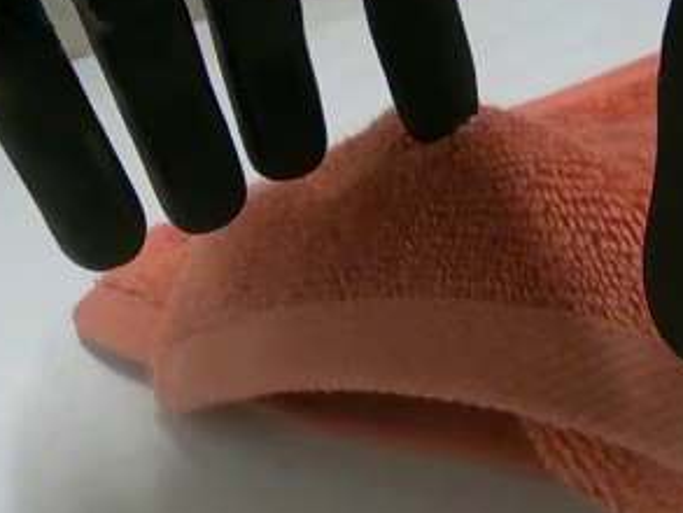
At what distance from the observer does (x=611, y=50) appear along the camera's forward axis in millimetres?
382

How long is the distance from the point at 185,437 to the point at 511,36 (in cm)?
29.6

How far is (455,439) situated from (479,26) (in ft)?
1.075

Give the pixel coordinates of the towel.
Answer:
[518, 241]

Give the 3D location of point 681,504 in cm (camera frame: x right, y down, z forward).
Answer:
(5.4, 4.0, 14.2)

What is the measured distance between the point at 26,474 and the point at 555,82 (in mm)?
247

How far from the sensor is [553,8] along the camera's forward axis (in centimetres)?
46.4

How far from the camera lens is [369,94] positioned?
1.342 feet

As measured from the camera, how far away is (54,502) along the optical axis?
19.9cm

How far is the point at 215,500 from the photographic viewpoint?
0.612 ft

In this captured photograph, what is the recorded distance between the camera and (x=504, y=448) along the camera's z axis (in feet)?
0.577

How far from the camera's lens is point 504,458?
174 millimetres

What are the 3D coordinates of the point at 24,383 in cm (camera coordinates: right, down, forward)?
(-8.6, 3.5, 25.1)

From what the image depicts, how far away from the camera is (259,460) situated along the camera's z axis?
19.5 cm

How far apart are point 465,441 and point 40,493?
0.315ft
